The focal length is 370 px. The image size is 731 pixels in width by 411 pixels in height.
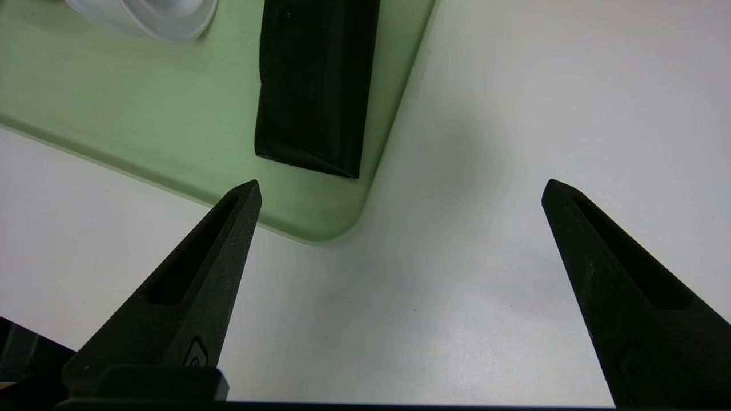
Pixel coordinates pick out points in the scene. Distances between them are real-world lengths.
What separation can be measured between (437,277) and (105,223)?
0.791ft

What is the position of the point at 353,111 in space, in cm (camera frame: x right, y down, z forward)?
(-0.9, -5.4, 20.6)

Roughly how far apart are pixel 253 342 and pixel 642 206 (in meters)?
0.259

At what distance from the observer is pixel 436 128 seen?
23.3cm

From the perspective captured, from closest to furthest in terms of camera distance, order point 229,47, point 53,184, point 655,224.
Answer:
1. point 655,224
2. point 229,47
3. point 53,184

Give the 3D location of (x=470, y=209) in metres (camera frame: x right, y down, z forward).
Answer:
(0.064, 0.001, 0.230)

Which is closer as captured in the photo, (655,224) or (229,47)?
(655,224)

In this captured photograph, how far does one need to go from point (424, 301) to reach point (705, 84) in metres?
0.206

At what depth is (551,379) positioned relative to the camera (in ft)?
0.734

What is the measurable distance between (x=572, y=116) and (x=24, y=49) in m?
0.389

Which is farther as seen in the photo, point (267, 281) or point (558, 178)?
point (267, 281)

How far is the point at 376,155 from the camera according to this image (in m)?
0.238

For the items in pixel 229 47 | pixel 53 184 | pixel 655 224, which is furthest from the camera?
pixel 53 184

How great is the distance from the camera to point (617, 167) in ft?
0.713

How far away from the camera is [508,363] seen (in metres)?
0.227

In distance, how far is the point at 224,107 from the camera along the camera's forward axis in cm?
25.3

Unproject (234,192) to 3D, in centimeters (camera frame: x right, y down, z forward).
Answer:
(-3.9, -0.4, 10.6)

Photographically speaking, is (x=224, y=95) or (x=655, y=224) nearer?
(x=655, y=224)

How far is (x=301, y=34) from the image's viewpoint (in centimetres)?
20.5

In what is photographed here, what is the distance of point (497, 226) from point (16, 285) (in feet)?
1.171

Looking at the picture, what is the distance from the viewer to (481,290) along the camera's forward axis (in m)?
0.230

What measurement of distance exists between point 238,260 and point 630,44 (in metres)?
0.248

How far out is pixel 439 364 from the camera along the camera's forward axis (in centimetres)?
23.4
